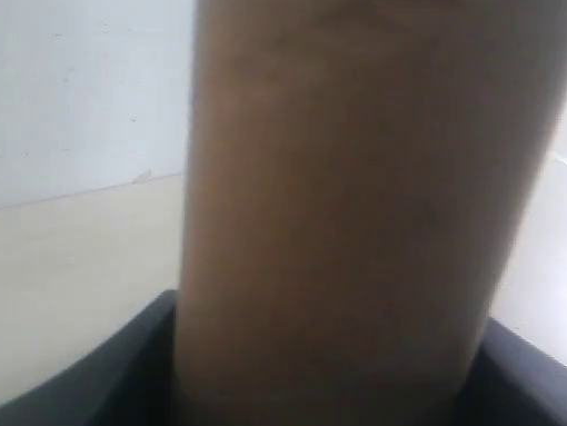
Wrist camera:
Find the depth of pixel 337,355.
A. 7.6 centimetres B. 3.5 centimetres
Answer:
A
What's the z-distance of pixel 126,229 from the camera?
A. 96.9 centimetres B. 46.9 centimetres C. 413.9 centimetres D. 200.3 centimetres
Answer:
B
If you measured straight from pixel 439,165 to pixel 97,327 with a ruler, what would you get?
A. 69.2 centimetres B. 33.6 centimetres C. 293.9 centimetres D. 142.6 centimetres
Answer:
B
